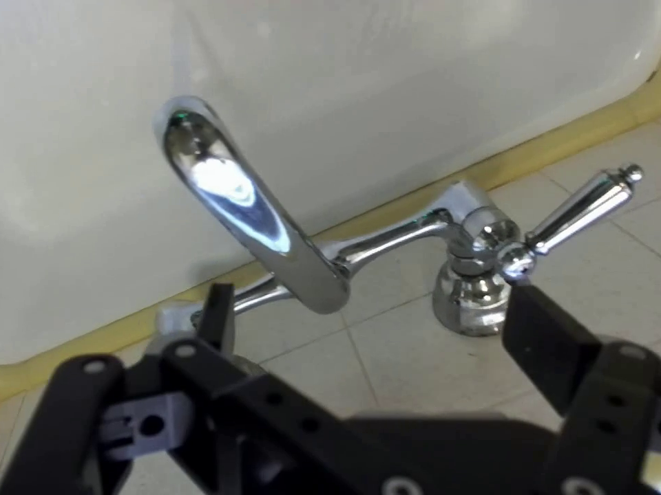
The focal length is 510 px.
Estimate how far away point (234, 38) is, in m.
0.541
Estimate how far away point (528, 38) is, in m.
0.540
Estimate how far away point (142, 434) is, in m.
0.114
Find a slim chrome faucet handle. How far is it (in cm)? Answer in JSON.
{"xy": [202, 153], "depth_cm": 20.1}
